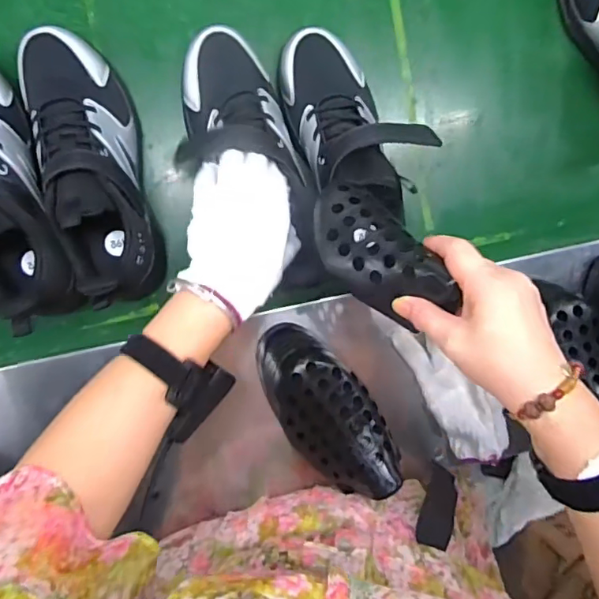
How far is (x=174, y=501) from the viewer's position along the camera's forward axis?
0.652 metres

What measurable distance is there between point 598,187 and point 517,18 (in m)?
0.230

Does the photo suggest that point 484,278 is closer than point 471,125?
Yes

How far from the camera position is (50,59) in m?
0.491

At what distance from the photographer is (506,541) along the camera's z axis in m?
1.349

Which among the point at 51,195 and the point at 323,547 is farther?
the point at 51,195

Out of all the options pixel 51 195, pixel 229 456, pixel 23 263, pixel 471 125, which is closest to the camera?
pixel 51 195

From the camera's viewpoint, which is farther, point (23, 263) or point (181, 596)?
point (23, 263)

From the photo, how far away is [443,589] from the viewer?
39.5 centimetres

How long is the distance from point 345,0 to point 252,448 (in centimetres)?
56.7

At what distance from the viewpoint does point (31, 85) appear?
493 millimetres

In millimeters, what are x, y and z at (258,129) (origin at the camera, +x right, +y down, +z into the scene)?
(-41, -168, 499)

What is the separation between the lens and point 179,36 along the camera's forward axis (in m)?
0.550

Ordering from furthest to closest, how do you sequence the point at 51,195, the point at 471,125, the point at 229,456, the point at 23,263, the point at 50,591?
the point at 229,456, the point at 471,125, the point at 23,263, the point at 51,195, the point at 50,591

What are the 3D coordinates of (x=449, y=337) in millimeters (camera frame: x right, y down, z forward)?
(100, 25, 349)

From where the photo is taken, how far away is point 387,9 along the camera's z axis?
1.882 ft

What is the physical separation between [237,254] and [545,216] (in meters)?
0.411

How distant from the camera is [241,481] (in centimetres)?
66.4

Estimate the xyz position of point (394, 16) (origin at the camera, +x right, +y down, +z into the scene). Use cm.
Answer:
(10.9, -32.4, 57.5)

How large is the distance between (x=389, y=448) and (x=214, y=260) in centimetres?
23.9

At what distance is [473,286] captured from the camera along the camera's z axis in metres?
0.340

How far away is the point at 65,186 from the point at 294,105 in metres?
0.244

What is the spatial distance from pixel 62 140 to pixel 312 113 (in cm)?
24.2
